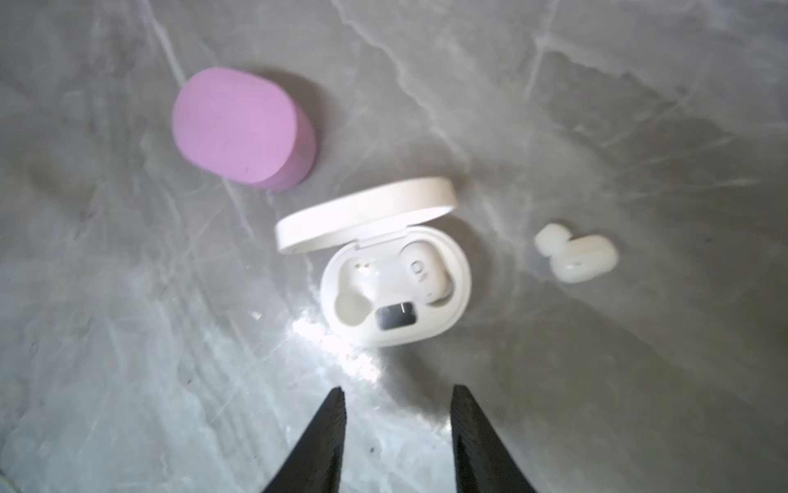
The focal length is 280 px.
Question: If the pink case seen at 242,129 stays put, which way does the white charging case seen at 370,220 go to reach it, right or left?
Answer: left

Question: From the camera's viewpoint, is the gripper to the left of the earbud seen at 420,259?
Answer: Yes.

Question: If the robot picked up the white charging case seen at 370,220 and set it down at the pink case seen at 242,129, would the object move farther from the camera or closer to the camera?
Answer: farther

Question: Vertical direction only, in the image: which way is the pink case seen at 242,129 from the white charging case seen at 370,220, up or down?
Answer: up

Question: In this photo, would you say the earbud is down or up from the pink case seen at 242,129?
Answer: down

